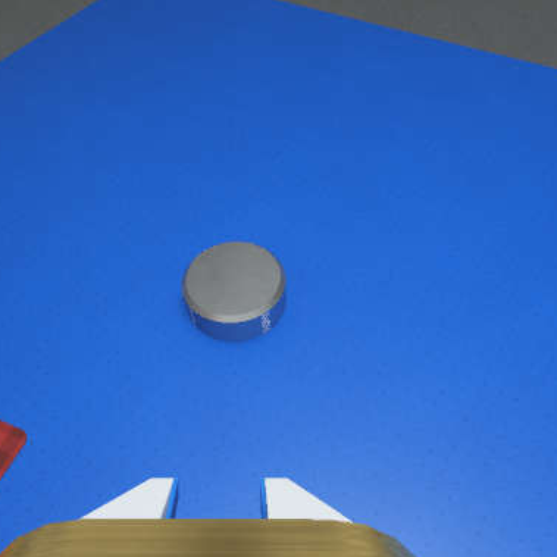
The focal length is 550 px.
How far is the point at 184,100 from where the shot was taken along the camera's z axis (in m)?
0.67

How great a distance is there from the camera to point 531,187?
0.55 m

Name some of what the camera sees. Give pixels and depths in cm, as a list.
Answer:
- can [234,291]: 43.5 cm

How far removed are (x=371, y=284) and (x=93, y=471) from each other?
0.880 feet

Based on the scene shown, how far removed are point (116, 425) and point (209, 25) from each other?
59.3 cm

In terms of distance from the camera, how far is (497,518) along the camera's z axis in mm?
356

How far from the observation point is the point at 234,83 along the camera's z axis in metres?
0.69

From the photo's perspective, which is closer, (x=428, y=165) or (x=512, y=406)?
(x=512, y=406)

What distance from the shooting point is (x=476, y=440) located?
390mm

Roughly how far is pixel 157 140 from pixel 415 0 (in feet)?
7.33

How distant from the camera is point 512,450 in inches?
15.14

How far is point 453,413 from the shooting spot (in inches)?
15.86

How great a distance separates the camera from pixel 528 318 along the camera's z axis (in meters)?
0.45

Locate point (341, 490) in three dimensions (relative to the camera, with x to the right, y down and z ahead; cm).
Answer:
(4.3, 14.3, 36.9)

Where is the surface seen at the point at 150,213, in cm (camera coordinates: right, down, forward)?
(-12.7, -6.4, 54.5)

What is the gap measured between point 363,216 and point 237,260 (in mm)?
145
